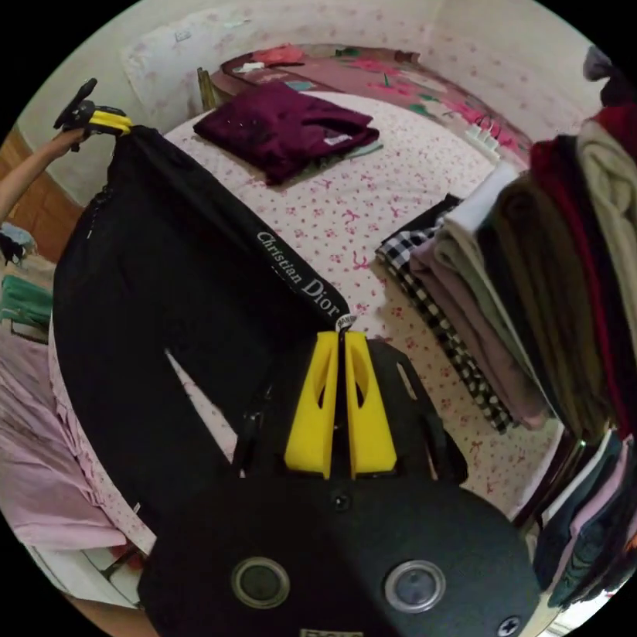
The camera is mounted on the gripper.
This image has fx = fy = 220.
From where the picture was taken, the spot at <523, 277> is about 5.4 inches away.
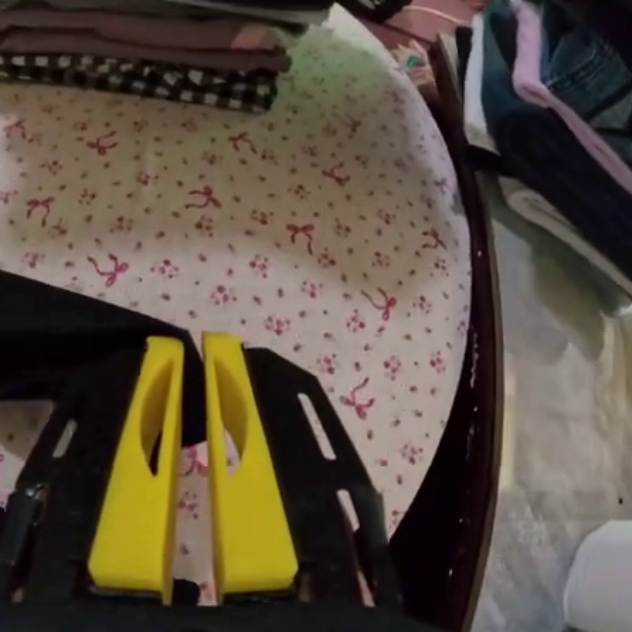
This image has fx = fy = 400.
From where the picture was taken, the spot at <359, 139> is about 18.8 inches away.
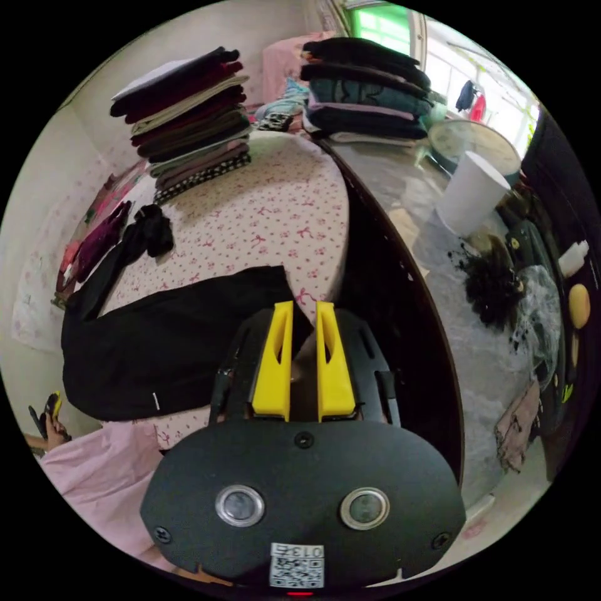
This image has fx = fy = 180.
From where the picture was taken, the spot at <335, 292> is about 12.7 inches away.
